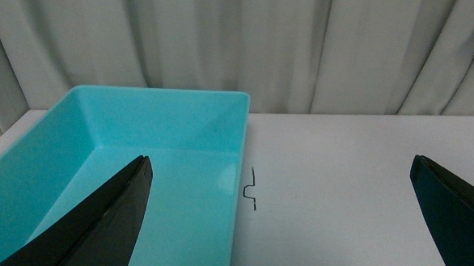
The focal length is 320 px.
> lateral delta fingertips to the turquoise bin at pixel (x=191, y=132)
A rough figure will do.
left 9 cm
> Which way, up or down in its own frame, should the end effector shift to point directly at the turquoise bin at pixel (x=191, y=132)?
down
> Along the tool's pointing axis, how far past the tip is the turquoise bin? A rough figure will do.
29 cm
